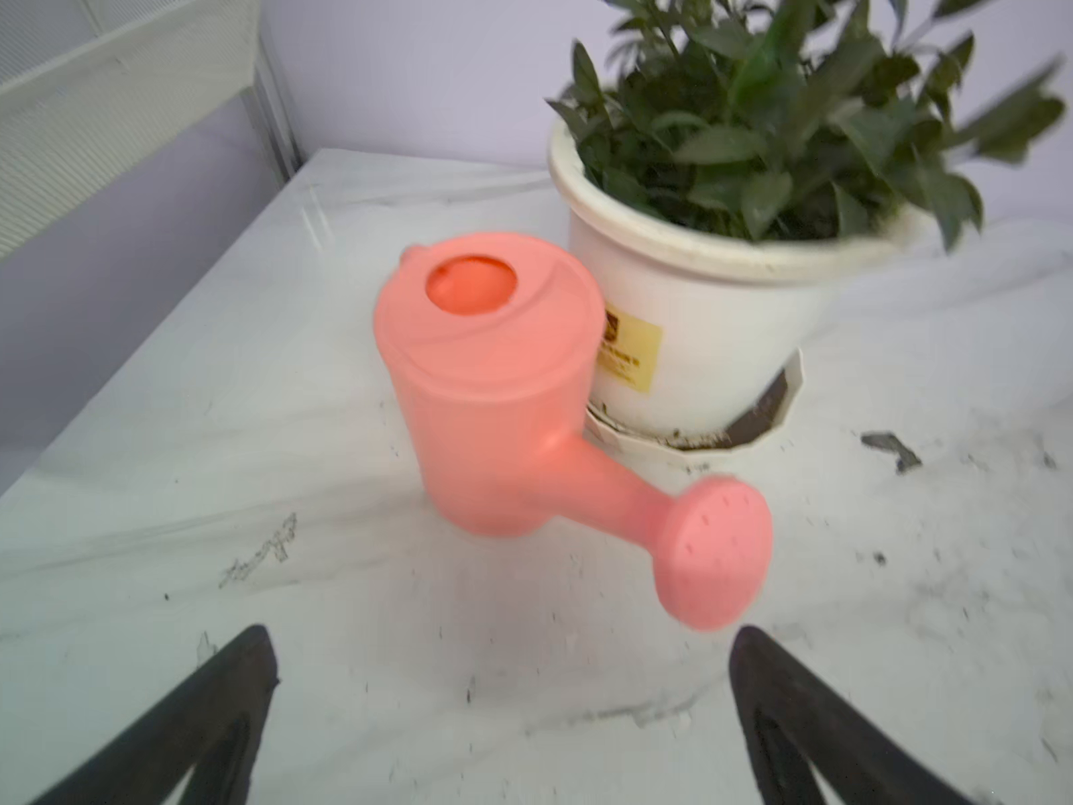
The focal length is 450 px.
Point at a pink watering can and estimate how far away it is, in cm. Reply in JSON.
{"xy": [488, 391], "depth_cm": 15.9}
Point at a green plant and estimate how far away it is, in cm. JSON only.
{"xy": [772, 118], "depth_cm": 14.3}
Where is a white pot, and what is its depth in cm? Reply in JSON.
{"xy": [709, 313], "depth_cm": 19.4}
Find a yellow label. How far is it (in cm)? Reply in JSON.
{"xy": [629, 354], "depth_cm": 23.6}
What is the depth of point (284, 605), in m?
0.234
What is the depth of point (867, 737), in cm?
6.7
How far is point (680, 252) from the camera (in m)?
0.165
